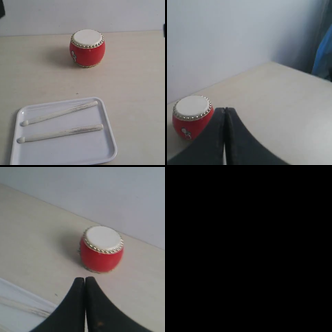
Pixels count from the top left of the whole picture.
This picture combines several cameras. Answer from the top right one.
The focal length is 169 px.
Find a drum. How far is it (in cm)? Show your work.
Pixel: (192, 116)
Edge pixels: (176, 132), (205, 97)
Apparent span = sqrt((205 - 176)^2 + (132 - 97)^2) = 45 px
Actual span ≈ 14.0 cm
Depth = focal length * actual span / apparent span = 169 * 14.0 / 45 = 52.6 cm
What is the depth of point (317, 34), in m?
1.380
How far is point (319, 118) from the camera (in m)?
0.616
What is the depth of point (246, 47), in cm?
90.4
